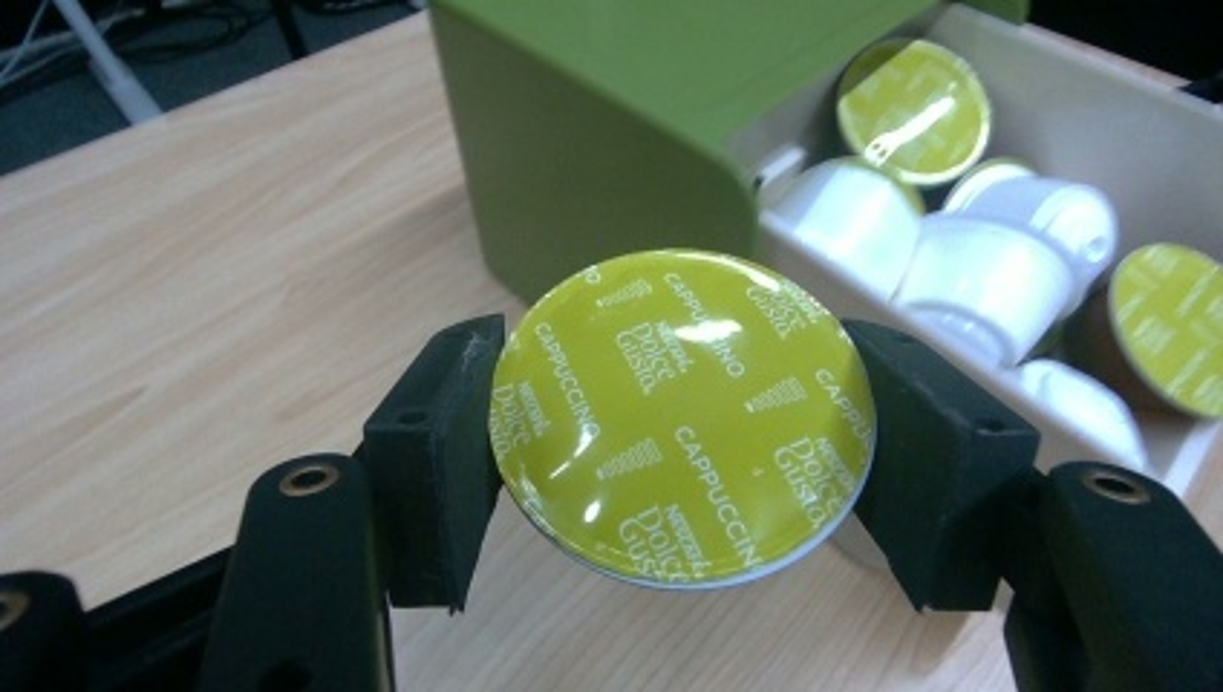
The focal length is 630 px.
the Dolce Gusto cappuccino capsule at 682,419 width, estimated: 4.9 cm
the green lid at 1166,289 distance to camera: 18.0 cm
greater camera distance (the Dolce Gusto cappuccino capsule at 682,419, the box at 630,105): the box
